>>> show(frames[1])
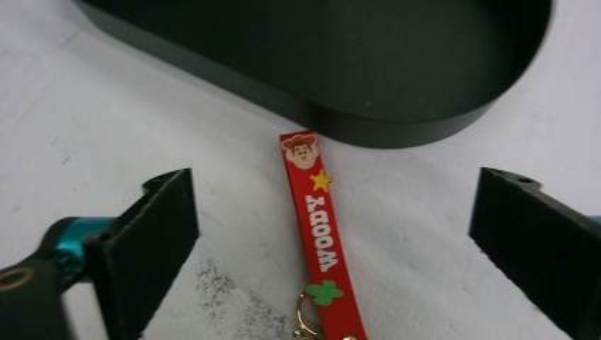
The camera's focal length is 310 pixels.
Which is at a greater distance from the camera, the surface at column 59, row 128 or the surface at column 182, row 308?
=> surface at column 59, row 128
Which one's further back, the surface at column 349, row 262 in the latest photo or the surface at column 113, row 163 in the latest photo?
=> surface at column 113, row 163 in the latest photo
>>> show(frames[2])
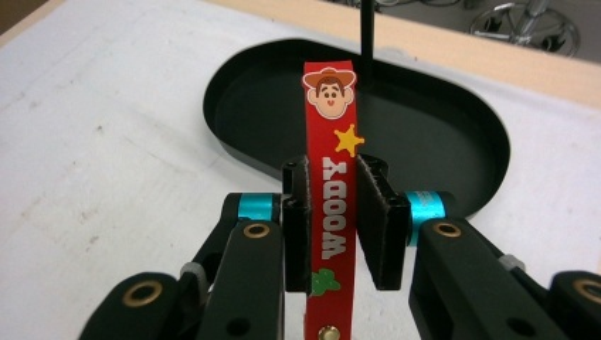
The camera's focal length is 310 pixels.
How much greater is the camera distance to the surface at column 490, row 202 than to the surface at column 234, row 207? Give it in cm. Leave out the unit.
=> 17.2
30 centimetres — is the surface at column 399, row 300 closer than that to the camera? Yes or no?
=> Yes
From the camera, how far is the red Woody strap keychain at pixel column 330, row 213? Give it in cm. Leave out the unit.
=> 11.0
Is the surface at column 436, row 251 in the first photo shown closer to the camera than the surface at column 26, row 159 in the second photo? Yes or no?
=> Yes
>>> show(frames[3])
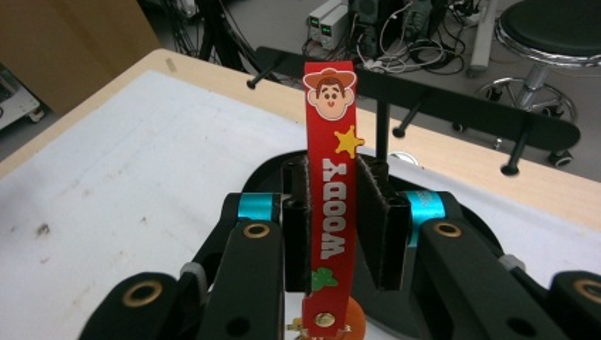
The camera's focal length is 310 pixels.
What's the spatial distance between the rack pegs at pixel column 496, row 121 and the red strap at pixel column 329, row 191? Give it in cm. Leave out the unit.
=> 14.3
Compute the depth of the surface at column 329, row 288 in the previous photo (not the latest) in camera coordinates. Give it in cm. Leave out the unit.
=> 11.8
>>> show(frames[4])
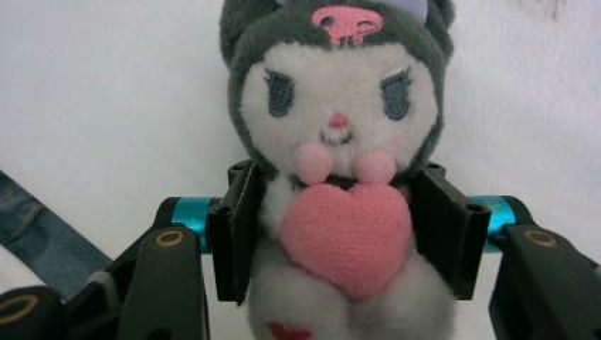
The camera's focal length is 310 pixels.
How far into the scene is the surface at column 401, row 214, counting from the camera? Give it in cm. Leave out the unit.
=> 7.3
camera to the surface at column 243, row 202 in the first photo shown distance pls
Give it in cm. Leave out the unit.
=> 15.3
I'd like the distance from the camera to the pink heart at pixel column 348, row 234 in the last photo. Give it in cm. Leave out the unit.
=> 6.8
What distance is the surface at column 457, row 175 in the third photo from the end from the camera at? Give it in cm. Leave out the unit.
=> 27.2
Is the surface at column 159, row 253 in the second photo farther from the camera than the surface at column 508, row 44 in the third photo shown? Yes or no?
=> No
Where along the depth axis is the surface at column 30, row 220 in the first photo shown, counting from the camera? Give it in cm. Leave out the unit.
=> 15.6
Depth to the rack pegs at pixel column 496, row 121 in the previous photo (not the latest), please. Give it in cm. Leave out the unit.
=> 19.1
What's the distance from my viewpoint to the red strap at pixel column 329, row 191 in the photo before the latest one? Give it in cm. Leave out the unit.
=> 11.1
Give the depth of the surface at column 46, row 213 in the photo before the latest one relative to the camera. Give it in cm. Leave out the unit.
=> 45.8
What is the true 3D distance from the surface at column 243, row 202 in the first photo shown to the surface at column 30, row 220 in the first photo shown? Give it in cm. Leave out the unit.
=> 11.0
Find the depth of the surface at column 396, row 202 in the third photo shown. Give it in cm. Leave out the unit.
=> 7.8
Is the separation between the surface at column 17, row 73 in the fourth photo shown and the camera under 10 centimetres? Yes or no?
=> No
